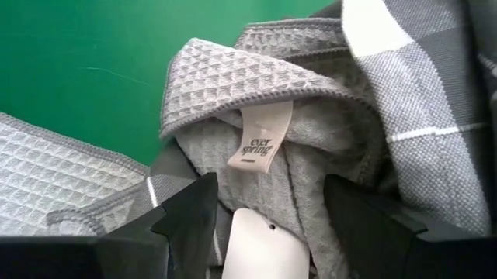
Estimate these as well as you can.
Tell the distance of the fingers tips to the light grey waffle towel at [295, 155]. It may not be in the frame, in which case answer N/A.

1.5 cm

